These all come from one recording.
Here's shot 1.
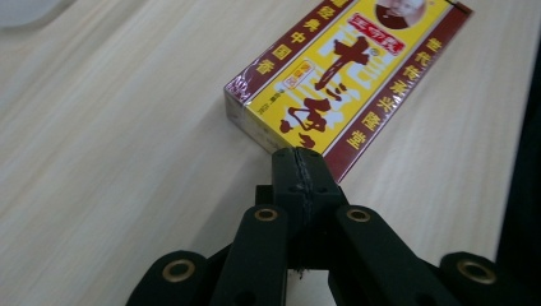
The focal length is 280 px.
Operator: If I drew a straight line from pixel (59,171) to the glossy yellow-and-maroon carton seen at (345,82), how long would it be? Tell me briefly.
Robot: It's about 127 mm.
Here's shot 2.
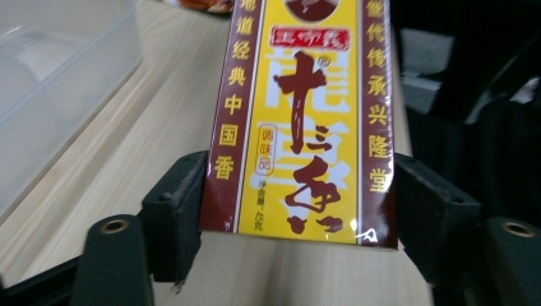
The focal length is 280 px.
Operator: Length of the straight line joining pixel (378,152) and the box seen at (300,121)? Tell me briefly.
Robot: Best guess: 23 mm.
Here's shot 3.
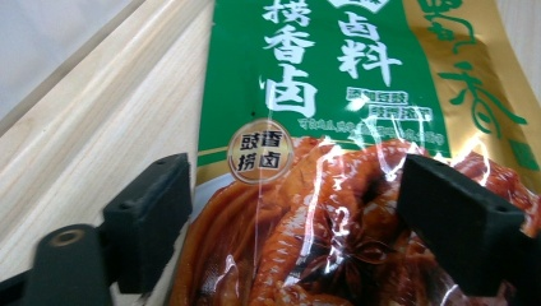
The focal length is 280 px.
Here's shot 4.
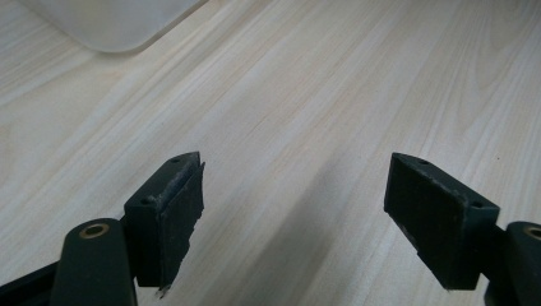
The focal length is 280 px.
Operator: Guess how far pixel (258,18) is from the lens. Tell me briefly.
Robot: Maybe 174 mm.
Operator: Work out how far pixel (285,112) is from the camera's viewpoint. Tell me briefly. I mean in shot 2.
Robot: It's about 79 mm away.
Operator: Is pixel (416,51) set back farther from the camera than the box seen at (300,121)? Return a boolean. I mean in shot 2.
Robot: true
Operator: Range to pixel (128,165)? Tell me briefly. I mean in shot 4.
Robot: That's 126 mm.
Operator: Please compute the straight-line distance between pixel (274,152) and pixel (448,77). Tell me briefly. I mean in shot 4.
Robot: Just about 128 mm.
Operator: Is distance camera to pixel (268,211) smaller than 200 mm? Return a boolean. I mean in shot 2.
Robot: true
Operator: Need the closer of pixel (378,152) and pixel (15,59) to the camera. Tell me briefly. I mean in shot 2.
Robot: Pixel (378,152), by the look of it.
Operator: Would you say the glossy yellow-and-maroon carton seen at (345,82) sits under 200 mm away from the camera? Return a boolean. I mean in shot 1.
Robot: true
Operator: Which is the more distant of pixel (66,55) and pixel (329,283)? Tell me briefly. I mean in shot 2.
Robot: That's pixel (66,55).
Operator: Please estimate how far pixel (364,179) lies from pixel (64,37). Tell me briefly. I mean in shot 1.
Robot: About 165 mm.
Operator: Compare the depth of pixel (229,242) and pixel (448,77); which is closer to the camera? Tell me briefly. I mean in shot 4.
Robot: Pixel (229,242).
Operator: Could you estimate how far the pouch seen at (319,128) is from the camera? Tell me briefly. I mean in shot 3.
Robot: Roughly 104 mm from the viewpoint.
